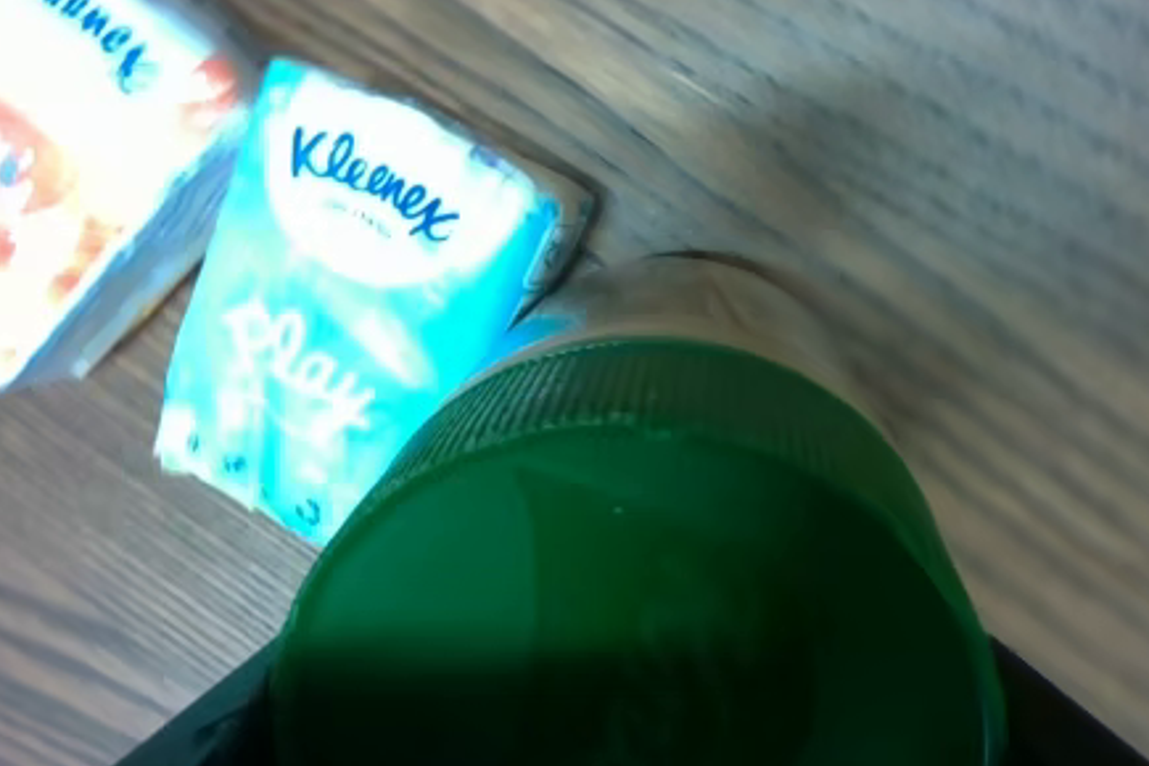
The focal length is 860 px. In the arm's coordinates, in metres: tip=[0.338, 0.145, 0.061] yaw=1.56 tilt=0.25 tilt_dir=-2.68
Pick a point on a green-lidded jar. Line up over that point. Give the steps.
Green-lidded jar: pixel (637, 643)
Where the gripper would land: (662, 678)
Gap right in the picture ~ 0.001 m
Gap up in the picture ~ 0.018 m
Picture right, in the arm's axes = (cos(yaw), sin(yaw)) = (cos(1.56), sin(1.56)) = (0.011, 1.000)
Picture up, in the arm's axes = (-sin(yaw), cos(yaw)) = (-1.000, 0.011)
Move = gap right * picture right + gap up * picture up = 0.001 * (0.011, 1.000) + 0.018 * (-1.000, 0.011) = (-0.018, 0.001) m
New position = tip + move = (0.338, 0.145) + (-0.018, 0.001) = (0.320, 0.146) m
Length of the move = sqrt((-0.018)**2 + 0.001**2) = 0.018 m
Lined up before moving (within 0.02 m)? 0.018 < 0.02, so yes
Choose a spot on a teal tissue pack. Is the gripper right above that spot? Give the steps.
Teal tissue pack: pixel (397, 233)
Where the gripper would land: (662, 678)
Gap right in the picture ~ -0.048 m
Gap up in the picture ~ 0.046 m
Picture right, in the arm's axes = (cos(yaw), sin(yaw)) = (cos(1.56), sin(1.56)) = (0.011, 1.000)
Picture up, in the arm's axes = (-sin(yaw), cos(yaw)) = (-1.000, 0.011)
Move = gap right * picture right + gap up * picture up = -0.048 * (0.011, 1.000) + 0.046 * (-1.000, 0.011) = (-0.047, -0.047) m
New position = tip + move = (0.338, 0.145) + (-0.047, -0.047) = (0.291, 0.098) m
Length of the move = sqrt((-0.047)**2 + (-0.047)**2) = 0.066 m
Lined up (within 0.02 m)? 0.066 >= 0.02, so no
